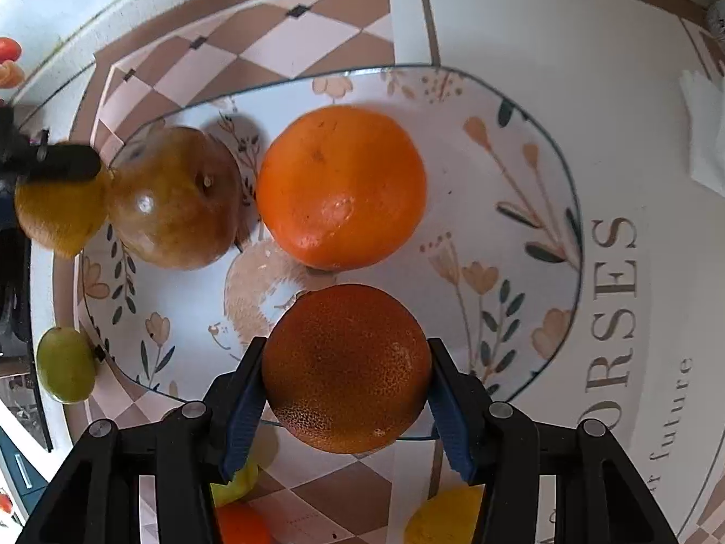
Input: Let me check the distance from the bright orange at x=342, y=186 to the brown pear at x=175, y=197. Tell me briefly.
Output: From the bright orange at x=342, y=186 to the brown pear at x=175, y=197 it is 6.2 centimetres.
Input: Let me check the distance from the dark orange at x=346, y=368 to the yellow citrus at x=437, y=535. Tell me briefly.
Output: From the dark orange at x=346, y=368 to the yellow citrus at x=437, y=535 it is 9.4 centimetres.
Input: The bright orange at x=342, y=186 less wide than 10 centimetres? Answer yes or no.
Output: Yes.
